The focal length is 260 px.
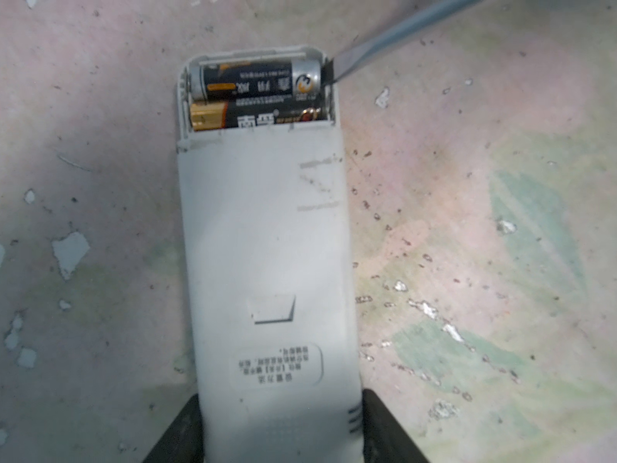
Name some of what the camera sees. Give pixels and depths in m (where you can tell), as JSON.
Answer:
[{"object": "screwdriver", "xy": [393, 37], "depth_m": 0.101}, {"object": "remote control", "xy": [264, 247]}]

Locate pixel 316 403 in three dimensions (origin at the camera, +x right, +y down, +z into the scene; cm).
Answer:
(0.2, 5.2, 8.1)

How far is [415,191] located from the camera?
0.10 metres

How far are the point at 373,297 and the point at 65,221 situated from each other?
0.383 feet

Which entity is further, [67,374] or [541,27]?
[541,27]

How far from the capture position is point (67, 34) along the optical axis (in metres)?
0.09

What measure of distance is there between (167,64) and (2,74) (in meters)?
0.06

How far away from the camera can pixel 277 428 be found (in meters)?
0.08

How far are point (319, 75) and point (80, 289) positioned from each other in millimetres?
111

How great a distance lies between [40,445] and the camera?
82mm

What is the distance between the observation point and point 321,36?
0.325ft

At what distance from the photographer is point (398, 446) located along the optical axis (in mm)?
66

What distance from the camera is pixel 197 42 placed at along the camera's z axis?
9.5 cm

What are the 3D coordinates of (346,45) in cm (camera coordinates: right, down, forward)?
(1.3, -6.1, 10.0)

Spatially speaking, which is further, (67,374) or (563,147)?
(563,147)

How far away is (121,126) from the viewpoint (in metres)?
0.09

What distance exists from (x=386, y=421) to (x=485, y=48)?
121mm
